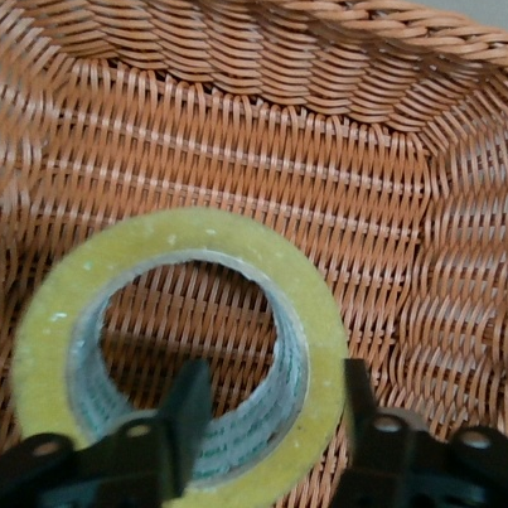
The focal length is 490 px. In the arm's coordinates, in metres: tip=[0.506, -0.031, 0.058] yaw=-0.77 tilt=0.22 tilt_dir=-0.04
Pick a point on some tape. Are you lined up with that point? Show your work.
Tape: pixel (266, 444)
Spot straight below the gripper: (261, 343)
Offset right in the picture ≈ -0.003 m
Offset up in the picture ≈ -0.023 m
Picture right, in the arm's axes = (cos(yaw), sin(yaw)) = (cos(-0.77), sin(-0.77)) = (0.718, -0.696)
Picture up, in the arm's axes = (-sin(yaw), cos(yaw)) = (0.696, 0.718)
Move = offset right × picture right + offset up × picture up = -0.003 × (0.718, -0.696) + (-0.023) × (0.696, 0.718) = (-0.018, -0.014) m
New position = tip + move = (0.506, -0.031) + (-0.018, -0.014) = (0.488, -0.045) m
Length of the move = √((-0.018)² + (-0.014)²) = 0.023 m
Lined up (within 0.02 m)? 0.023 ≥ 0.02, so no
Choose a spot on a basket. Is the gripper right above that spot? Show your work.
Basket: pixel (106, 67)
Spot straight below the gripper: (261, 343)
Offset right in the picture ≈ -0.066 m
Offset up in the picture ≈ 0.123 m
Picture right, in the arm's axes = (cos(yaw), sin(yaw)) = (cos(-0.77), sin(-0.77)) = (0.718, -0.696)
Picture up, in the arm's axes = (-sin(yaw), cos(yaw)) = (0.696, 0.718)
Move = offset right × picture right + offset up × picture up = -0.066 × (0.718, -0.696) + 0.123 × (0.696, 0.718) = (0.038, 0.134) m
New position = tip + move = (0.506, -0.031) + (0.038, 0.134) = (0.544, 0.103) m
Length of the move = √(0.038² + 0.134²) = 0.139 m
Lined up (within 0.02 m)? 0.139 ≥ 0.02, so no
